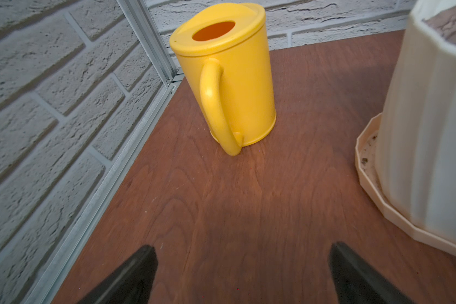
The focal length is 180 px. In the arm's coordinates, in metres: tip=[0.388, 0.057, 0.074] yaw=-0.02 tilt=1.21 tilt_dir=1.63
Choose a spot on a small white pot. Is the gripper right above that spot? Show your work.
Small white pot: at (444, 148)
Going straight down, the gripper lands at: (261, 276)
Gap right in the image ≈ 0.098 m
Gap up in the image ≈ 0.029 m
Image right, in the arm's axes = (cos(yaw), sin(yaw)) = (cos(-0.02), sin(-0.02)) = (1.000, -0.020)
Image up, in the arm's axes = (-sin(yaw), cos(yaw)) = (0.020, 1.000)
Move = gap right · image right + gap up · image up = 0.098 · (1.000, -0.020) + 0.029 · (0.020, 1.000) = (0.099, 0.027) m
Goal = tip + move = (0.388, 0.057) + (0.099, 0.027) = (0.487, 0.084) m
Length of the move = √(0.099² + 0.027²) = 0.103 m
Lined up (within 0.02 m)? 0.103 ≥ 0.02, so no
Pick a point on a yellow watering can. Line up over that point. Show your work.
Yellow watering can: at (220, 43)
Going straight down, the gripper lands at: (261, 276)
Gap right in the image ≈ -0.011 m
Gap up in the image ≈ 0.130 m
Image right, in the arm's axes = (cos(yaw), sin(yaw)) = (cos(-0.02), sin(-0.02)) = (1.000, -0.020)
Image up, in the arm's axes = (-sin(yaw), cos(yaw)) = (0.020, 1.000)
Move = gap right · image right + gap up · image up = -0.011 · (1.000, -0.020) + 0.130 · (0.020, 1.000) = (-0.008, 0.130) m
Goal = tip + move = (0.388, 0.057) + (-0.008, 0.130) = (0.380, 0.187) m
Length of the move = √((-0.008)² + 0.130²) = 0.130 m
Lined up already (within 0.02 m)? 0.130 ≥ 0.02, so no
